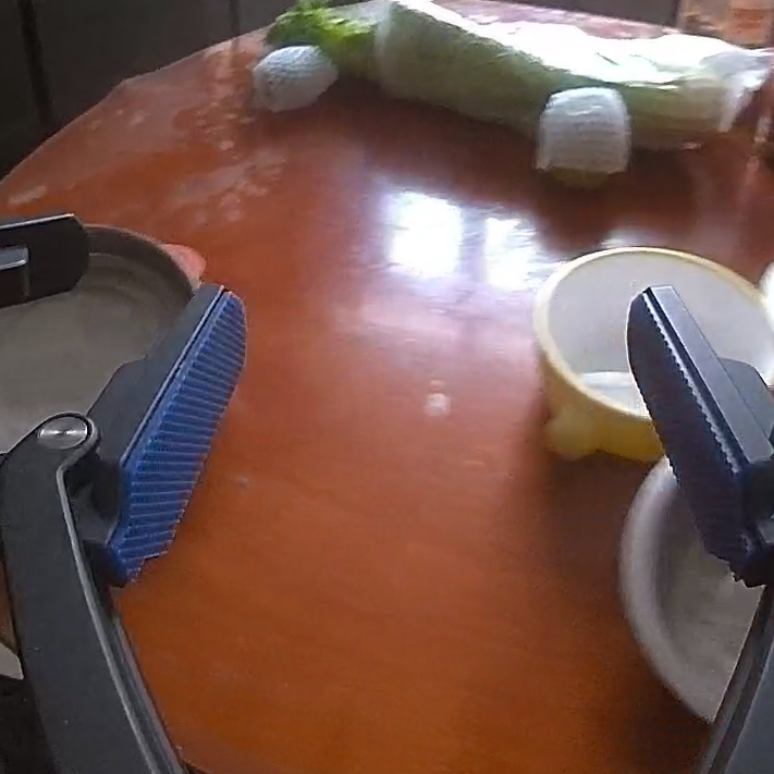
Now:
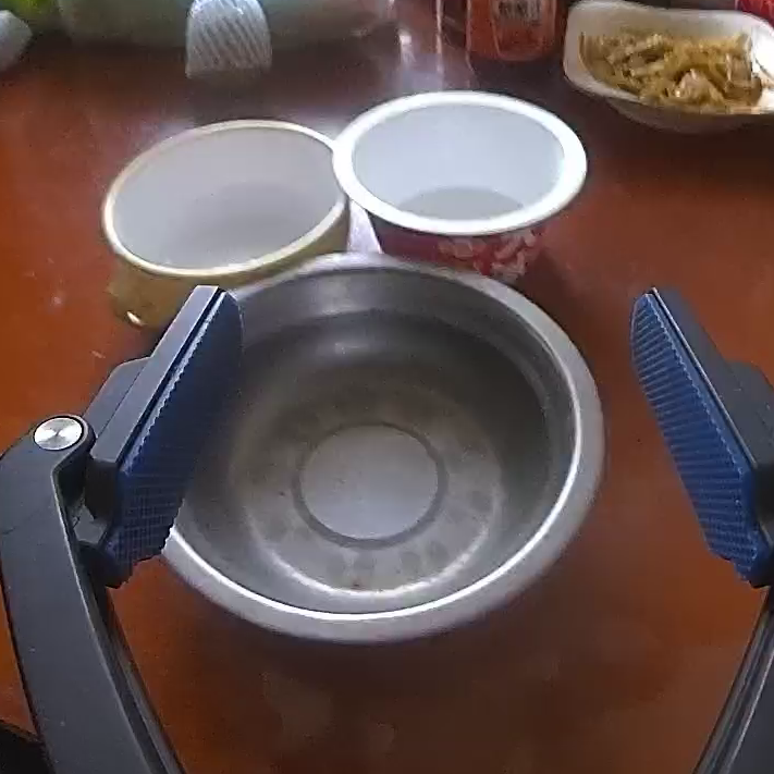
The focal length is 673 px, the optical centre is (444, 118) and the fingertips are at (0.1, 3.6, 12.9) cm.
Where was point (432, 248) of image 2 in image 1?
out of view
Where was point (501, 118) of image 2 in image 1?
out of view
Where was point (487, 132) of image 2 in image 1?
out of view
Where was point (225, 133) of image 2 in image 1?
[640, 258]
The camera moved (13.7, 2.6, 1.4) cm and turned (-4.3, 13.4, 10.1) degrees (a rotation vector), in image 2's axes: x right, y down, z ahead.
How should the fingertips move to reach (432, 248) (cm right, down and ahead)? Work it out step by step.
Match in image 1: out of view, so can't triangulate
Depth ≈ 26.4 cm
Right of the camera = (x - centre x) × depth / focal length = (432 - 444) × 26.4 / 673 = -0.5 cm
Down from the camera = (y - centre y) × depth / focal length = (248 - 118) × 26.4 / 673 = 5.1 cm
Offset = (right, down, depth) - fingertips = (-0.5, 5.1, 26.4) - (0.1, 3.6, 12.9) = (-0.6, 1.5, 13.5) cm
Would the fingertips close on that exact spot? no
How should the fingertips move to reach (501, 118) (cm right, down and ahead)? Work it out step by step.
Match in image 1: out of view, so can't triangulate
Depth ≈ 33.1 cm
Right of the camera = (x - centre x) × depth / focal length = (501 - 444) × 33.1 / 673 = 2.8 cm
Down from the camera = (y - centre y) × depth / focal length = (118 - 118) × 33.1 / 673 = 0.0 cm
Offset = (right, down, depth) - fingertips = (2.8, 0.0, 33.1) - (0.1, 3.6, 12.9) = (2.7, -3.6, 20.2) cm
Would the fingertips close on that exact spot? no
